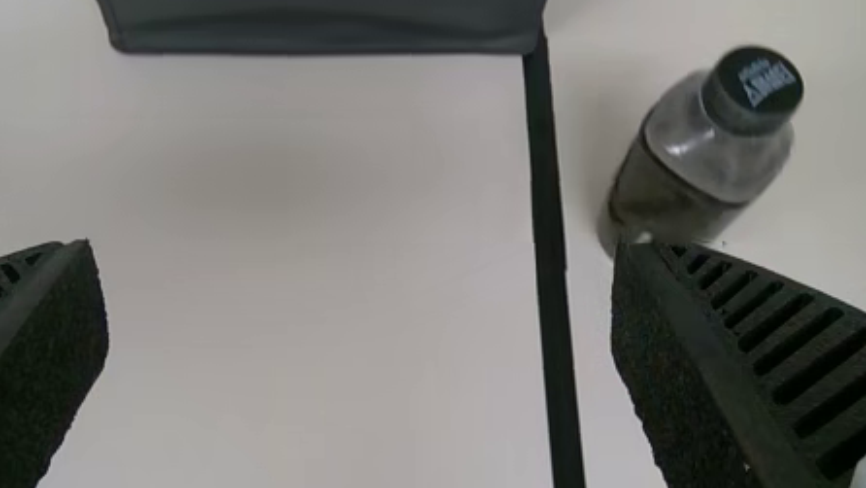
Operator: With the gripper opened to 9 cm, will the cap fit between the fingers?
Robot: yes
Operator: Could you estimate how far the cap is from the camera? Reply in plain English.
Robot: The cap sits 33.5 cm from the camera.
